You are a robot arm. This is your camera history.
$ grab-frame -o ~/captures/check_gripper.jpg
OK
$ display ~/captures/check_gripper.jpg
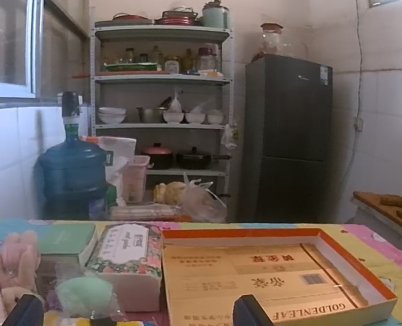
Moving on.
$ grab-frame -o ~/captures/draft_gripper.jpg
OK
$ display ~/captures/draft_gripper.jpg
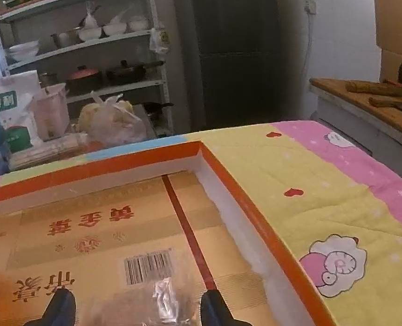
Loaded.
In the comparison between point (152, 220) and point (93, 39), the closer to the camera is point (152, 220).
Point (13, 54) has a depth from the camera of 1453 mm.
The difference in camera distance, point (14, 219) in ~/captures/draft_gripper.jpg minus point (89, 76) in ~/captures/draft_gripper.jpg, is -1485 mm.
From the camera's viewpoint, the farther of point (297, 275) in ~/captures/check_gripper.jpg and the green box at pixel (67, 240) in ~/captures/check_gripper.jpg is point (297, 275) in ~/captures/check_gripper.jpg.
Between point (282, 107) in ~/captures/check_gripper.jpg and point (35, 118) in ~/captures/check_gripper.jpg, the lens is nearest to point (35, 118) in ~/captures/check_gripper.jpg.
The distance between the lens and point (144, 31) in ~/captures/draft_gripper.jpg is 1650 mm.
